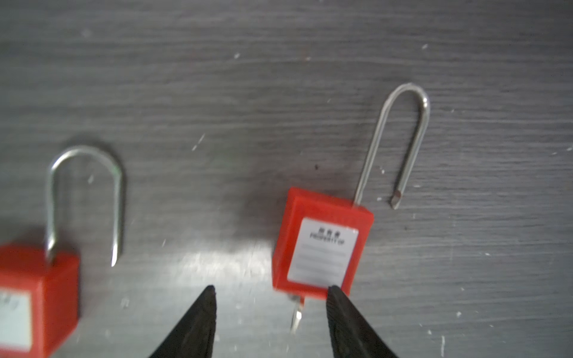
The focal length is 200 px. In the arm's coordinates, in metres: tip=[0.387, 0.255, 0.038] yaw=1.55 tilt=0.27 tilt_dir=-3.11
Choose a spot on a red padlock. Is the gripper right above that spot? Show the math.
Red padlock: at (38, 275)
Where the gripper would land: (271, 284)
Gap right in the picture ≈ -0.110 m
Gap up in the picture ≈ 0.008 m
Picture right, in the arm's axes = (cos(yaw), sin(yaw)) = (cos(1.55), sin(1.55)) = (0.021, 1.000)
Picture up, in the arm's axes = (-sin(yaw), cos(yaw)) = (-1.000, 0.021)
Move = gap right · picture right + gap up · picture up = -0.110 · (0.021, 1.000) + 0.008 · (-1.000, 0.021) = (-0.010, -0.110) m
Goal = tip + move = (0.387, 0.255) + (-0.010, -0.110) = (0.377, 0.145) m
Distance to move = √((-0.010)² + (-0.110)²) = 0.110 m
Lined up (within 0.02 m)? 0.110 ≥ 0.02, so no
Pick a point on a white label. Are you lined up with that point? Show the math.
White label: at (325, 241)
Where the gripper would land: (271, 284)
Gap right in the picture ≈ 0.027 m
Gap up in the picture ≈ 0.022 m
Picture right, in the arm's axes = (cos(yaw), sin(yaw)) = (cos(1.55), sin(1.55)) = (0.021, 1.000)
Picture up, in the arm's axes = (-sin(yaw), cos(yaw)) = (-1.000, 0.021)
Move = gap right · picture right + gap up · picture up = 0.027 · (0.021, 1.000) + 0.022 · (-1.000, 0.021) = (-0.021, 0.027) m
Goal = tip + move = (0.387, 0.255) + (-0.021, 0.027) = (0.366, 0.282) m
Distance to move = √((-0.021)² + 0.027²) = 0.034 m
Lined up (within 0.02 m)? 0.034 ≥ 0.02, so no
